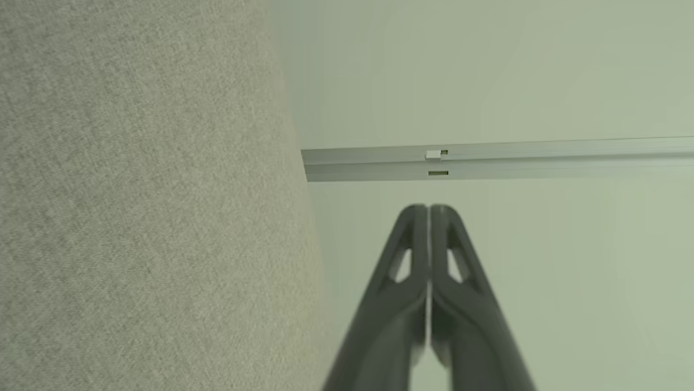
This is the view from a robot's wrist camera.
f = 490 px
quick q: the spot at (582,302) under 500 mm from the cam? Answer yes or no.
No
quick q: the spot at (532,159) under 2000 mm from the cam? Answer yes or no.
Yes
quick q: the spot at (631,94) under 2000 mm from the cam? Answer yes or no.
Yes
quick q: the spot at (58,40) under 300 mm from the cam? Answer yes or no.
Yes
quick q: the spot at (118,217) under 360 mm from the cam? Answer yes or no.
Yes
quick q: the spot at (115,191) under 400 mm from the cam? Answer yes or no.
Yes
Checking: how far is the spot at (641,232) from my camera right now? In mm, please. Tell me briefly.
The spot at (641,232) sits about 751 mm away.
